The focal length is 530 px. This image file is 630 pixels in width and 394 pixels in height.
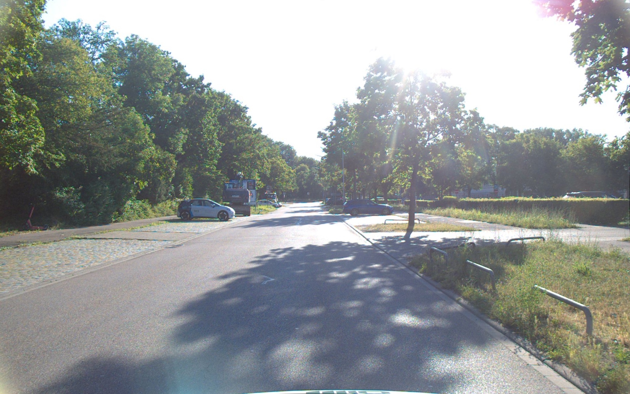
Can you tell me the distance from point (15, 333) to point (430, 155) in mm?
20870

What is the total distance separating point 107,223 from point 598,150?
164ft

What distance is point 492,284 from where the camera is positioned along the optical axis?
8.53m

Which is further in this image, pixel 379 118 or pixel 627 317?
pixel 379 118

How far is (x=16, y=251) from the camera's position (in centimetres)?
1657

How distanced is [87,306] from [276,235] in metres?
14.9

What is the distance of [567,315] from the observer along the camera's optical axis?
6.26 m

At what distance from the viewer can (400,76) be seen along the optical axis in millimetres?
26786

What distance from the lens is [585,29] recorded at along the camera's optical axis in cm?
570

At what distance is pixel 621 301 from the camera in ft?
24.6

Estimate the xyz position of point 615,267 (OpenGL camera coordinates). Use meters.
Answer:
(6.09, -1.45, -10.94)

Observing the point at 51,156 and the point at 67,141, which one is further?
the point at 67,141

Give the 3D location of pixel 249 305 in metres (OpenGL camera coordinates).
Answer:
(-1.01, -1.53, -7.62)

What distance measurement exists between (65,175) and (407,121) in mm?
18194

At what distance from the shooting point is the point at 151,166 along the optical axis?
117 feet

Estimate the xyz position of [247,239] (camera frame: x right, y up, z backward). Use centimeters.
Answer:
(-294, -174, -2134)

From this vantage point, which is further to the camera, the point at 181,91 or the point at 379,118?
the point at 181,91

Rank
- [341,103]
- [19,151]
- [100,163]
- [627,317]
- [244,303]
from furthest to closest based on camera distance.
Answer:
[341,103], [100,163], [19,151], [244,303], [627,317]

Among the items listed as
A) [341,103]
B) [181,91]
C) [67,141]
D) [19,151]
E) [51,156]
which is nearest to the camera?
[19,151]

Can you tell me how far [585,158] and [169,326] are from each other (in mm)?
60259

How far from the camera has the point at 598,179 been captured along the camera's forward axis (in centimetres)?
5406

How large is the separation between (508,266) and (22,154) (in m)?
19.5

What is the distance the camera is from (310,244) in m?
18.4
